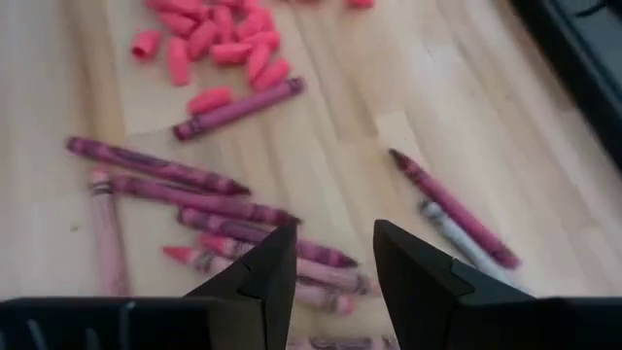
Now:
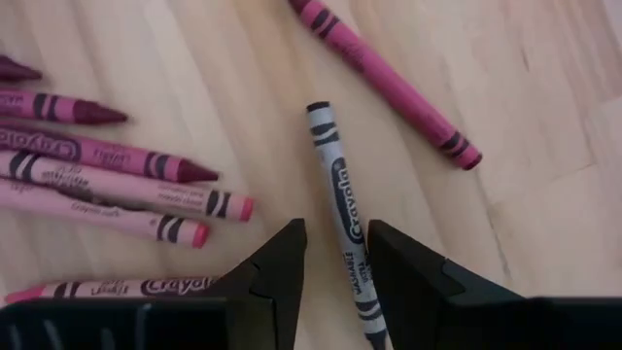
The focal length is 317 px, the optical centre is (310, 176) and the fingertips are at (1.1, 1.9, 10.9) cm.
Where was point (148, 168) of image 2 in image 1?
[318, 256]
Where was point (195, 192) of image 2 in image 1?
[348, 275]
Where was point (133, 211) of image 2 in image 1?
[309, 286]
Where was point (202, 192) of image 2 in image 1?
[352, 276]
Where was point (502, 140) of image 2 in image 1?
[535, 252]
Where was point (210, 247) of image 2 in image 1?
[354, 314]
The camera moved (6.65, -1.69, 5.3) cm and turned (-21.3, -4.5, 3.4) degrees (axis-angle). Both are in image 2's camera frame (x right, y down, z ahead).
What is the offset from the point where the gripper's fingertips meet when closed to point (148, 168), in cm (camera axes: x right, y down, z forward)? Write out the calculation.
Match in image 1: (318, 256)
Lens distortion: small
Without the rotation = (318, 256) rotated by (21.3, 4.5, -3.4) degrees = (344, 135)
Shift in x = 344 - 148 = 196 px
Pixels from centre = 344 - 310 = 34 px
Depth = (focal length · move right - pixels from centre · move ahead) / shift = (317 · 6.65 - 34 · 5.3) / 196 = (2108.05 - 180.2) / 196 = 1927.85 / 196 = 9.8 cm
Right of the camera = (x - centre x) · depth / focal length = (148 - 310) · 9.8 / 317 = -5.0 cm
Down from the camera = (y - centre y) · depth / focal length = (168 - 176) · 9.8 / 317 = -0.2 cm
Offset = (right, down, depth) - fingertips = (-5.0, -0.2, 9.8) - (1.1, 1.9, 10.9) = (-6.1, -2.1, -1.1) cm
If I closed now, would that point be between the fingertips? no
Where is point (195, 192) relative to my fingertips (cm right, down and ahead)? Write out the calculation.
Match in image 1: (348, 275)
Lens distortion: small
Without the rotation = (348, 275) rotated by (21.3, 4.5, -3.4) degrees = (374, 151)
Shift in x = 374 - 195 = 179 px
Pixels from centre = 374 - 310 = 64 px
Depth = (focal length · move right - pixels from centre · move ahead) / shift = (317 · 6.65 - 64 · 5.3) / 179 = (2108.05 - 339.2) / 179 = 1768.85 / 179 = 9.9 cm
Right of the camera = (x - centre x) · depth / focal length = (195 - 310) · 9.9 / 317 = -3.6 cm
Down from the camera = (y - centre y) · depth / focal length = (192 - 176) · 9.9 / 317 = 0.5 cm
Offset = (right, down, depth) - fingertips = (-3.6, 0.5, 9.9) - (1.1, 1.9, 10.9) = (-4.7, -1.4, -1.0) cm
If I closed now, would that point be between the fingertips? maybe
